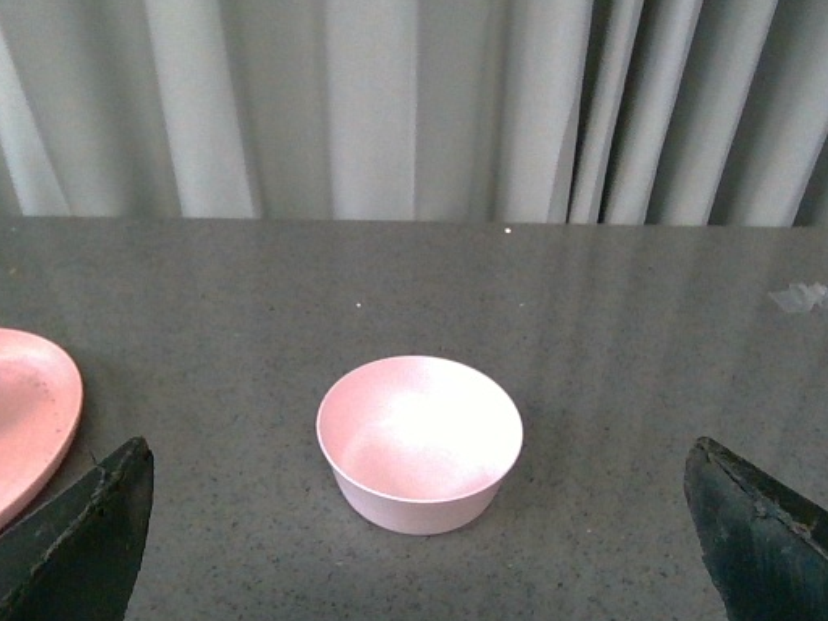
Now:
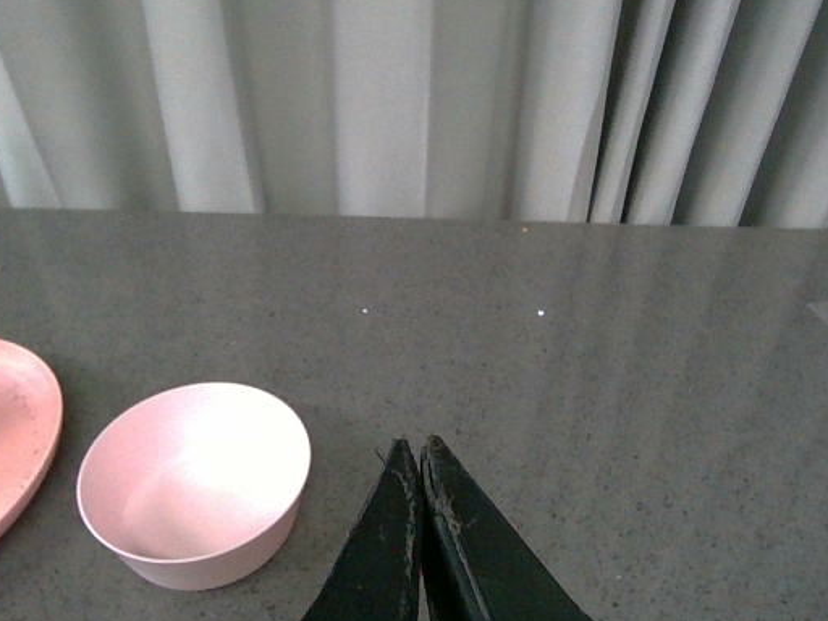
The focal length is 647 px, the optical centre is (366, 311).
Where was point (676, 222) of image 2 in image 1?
[649, 221]
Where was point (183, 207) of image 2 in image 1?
[186, 213]
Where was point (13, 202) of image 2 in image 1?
[26, 211]
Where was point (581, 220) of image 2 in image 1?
[560, 221]
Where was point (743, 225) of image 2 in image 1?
[711, 224]
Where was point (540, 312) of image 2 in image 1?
[521, 304]
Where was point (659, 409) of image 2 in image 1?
[628, 388]
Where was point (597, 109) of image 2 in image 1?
[571, 116]
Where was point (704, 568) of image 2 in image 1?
[665, 521]
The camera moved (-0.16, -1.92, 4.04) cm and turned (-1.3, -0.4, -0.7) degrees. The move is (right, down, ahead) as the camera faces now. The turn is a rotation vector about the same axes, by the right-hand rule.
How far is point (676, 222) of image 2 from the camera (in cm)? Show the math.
Match in image 1: (649, 221)
Lens distortion: small
Without the rotation = (649, 221) rotated by (1.3, 0.4, 0.7) degrees = (657, 209)
Parallax in x = 657 - 676 = -19 px
Pixels from centre = 657 - 366 = 291 px
Depth = (focal length * move right - pixels from centre * move ahead) / parallax = (647 * (-0.16) - 291 * 4.04) / (-19) = (-103.52 - 1175.64) / (-19) = -1279.16 / (-19) = 67.3 cm
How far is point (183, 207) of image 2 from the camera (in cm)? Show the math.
Match in image 1: (186, 213)
Lens distortion: small
Without the rotation = (186, 213) rotated by (1.3, 0.4, 0.7) degrees = (191, 196)
Parallax in y = 196 - 207 = -11 px
Pixels from centre = 196 - 311 = -115 px
Depth = (focal length * move down - pixels from centre * move ahead) / parallax = (647 * (-1.92) - (-115) * 4.04) / (-11) = (-1242.24 - (-464.6)) / (-11) = -777.64 / (-11) = 70.7 cm
